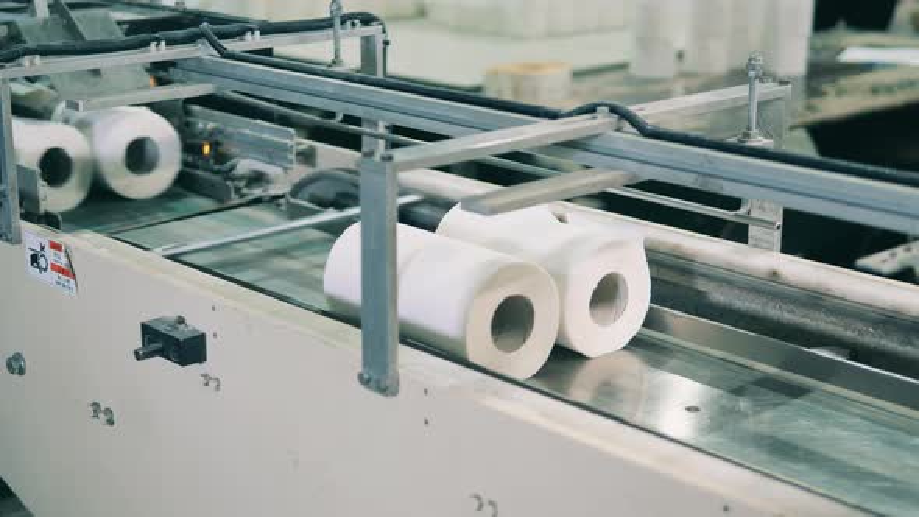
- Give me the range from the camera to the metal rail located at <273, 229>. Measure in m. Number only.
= 1.93
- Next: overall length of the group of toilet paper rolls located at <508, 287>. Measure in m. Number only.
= 0.28
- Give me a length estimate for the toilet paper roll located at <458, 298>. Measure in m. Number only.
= 0.20
